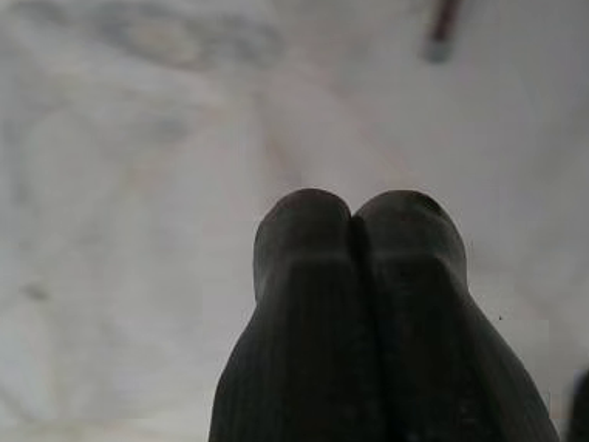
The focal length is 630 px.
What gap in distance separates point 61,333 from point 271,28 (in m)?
0.391

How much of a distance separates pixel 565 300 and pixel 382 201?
530 millimetres

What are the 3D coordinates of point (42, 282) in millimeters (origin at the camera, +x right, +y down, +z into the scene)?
(-280, 67, 709)

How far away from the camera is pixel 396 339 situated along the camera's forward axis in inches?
2.51

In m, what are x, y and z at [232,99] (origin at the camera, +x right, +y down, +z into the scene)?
(-0.063, -0.124, 0.639)

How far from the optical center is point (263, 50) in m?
0.638

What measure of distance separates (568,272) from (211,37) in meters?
0.424

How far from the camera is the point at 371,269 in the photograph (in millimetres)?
73

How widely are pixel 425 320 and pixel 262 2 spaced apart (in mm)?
635

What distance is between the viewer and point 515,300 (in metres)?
0.571

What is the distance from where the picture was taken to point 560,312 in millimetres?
563

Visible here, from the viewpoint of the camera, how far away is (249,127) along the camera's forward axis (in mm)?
628

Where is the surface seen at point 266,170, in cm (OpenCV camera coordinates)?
(-2.8, -5.0, 61.8)

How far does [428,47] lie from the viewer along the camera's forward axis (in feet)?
1.957

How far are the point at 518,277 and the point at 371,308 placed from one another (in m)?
0.541

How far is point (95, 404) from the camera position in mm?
655

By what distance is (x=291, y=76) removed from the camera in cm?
62.4
